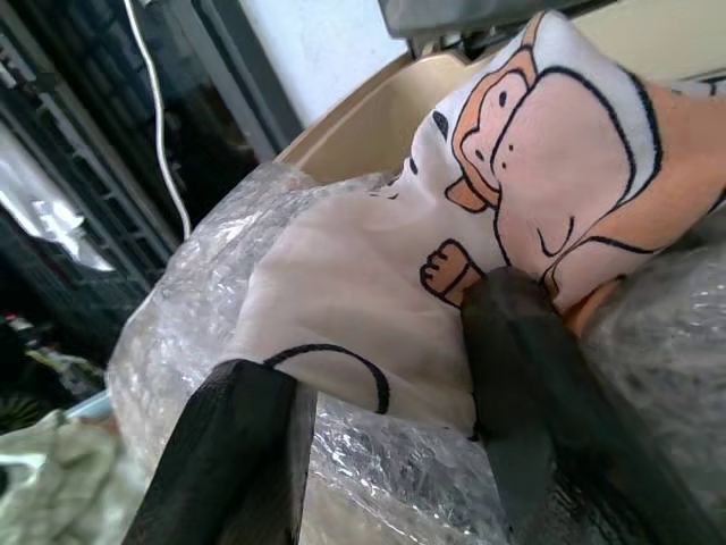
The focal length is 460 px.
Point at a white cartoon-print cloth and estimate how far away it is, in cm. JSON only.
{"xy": [560, 169], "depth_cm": 7.9}
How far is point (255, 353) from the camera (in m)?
0.065
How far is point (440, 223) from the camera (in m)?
0.101
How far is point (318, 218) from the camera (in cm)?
10.1
